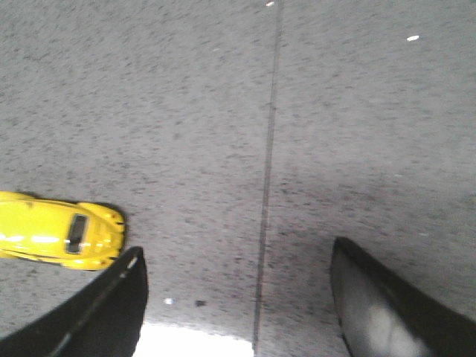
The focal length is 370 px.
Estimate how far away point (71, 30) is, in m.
0.34
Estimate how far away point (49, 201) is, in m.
0.26
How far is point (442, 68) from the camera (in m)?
0.30
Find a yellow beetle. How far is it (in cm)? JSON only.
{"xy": [76, 236], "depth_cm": 25.0}
